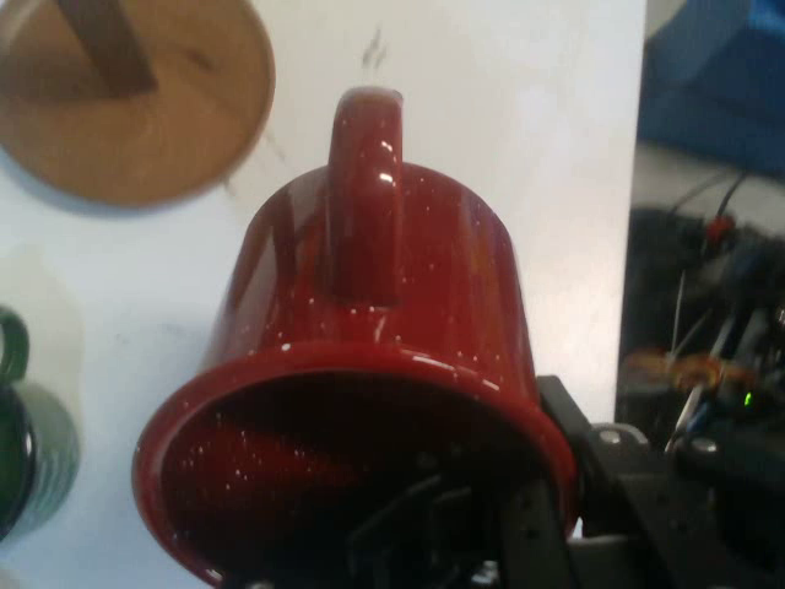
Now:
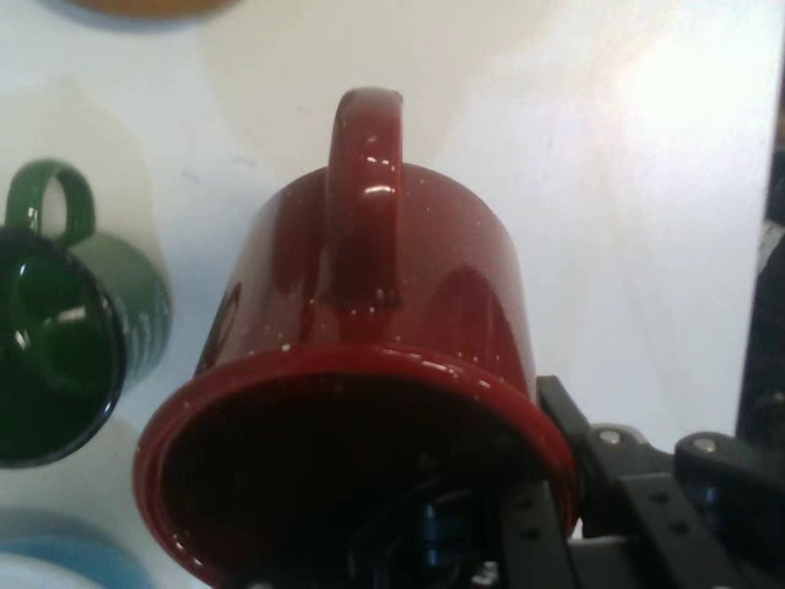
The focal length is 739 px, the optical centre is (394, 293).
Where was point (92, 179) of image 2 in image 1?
[32, 334]
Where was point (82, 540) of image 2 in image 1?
out of view
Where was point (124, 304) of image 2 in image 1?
[41, 437]
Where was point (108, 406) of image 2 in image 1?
[7, 525]
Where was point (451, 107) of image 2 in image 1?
hidden
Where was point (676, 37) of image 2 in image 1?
[533, 262]
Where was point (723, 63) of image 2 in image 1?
[570, 284]
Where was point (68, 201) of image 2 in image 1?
[6, 342]
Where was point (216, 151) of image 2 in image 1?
[149, 318]
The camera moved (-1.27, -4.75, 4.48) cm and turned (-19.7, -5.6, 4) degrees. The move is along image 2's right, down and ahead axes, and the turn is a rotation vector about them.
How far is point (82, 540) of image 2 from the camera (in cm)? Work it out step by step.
Match in image 1: out of view, so can't triangulate
Depth by eye ≈ 35.8 cm
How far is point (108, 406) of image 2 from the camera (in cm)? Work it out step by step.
Match in image 1: (7, 525)
Lens distortion: small
With the camera's turn undone = (7, 525) rotated by (19.7, 5.6, -4) degrees = (118, 281)
Shift in y = 281 − 406 = -125 px
Pixels from centre = 281 − 293 = -12 px
Depth = (focal length × move down − pixels from centre × move ahead) ÷ shift = (739 × (-4.75) − (-12) × 4.48) ÷ (-125) = (-3510.25 − (-53.76)) ÷ (-125) = -3456.49 ÷ (-125) = 27.7 cm
